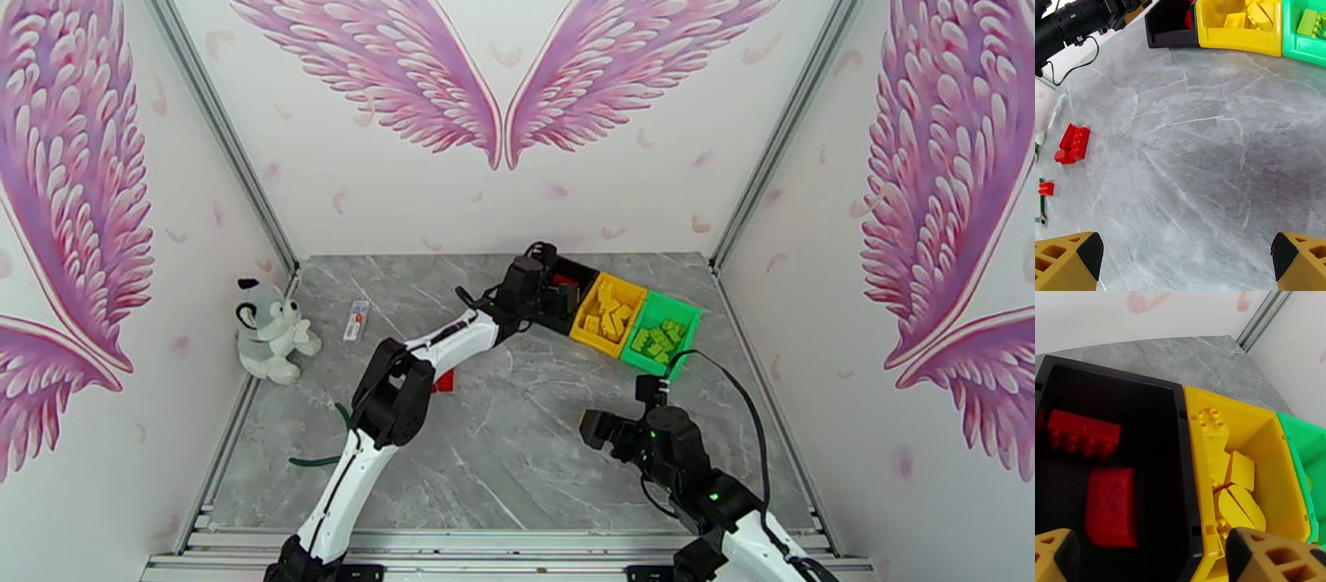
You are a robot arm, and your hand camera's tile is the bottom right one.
Input: Would a move to the left bring the gripper in line with the black square plastic bin at (1108, 373)? True or false?
Output: true
Input: How far must I push the gripper forward so the fingertips line up with the black square plastic bin at (1108, 373)? Write numbers in words.
Output: five inches
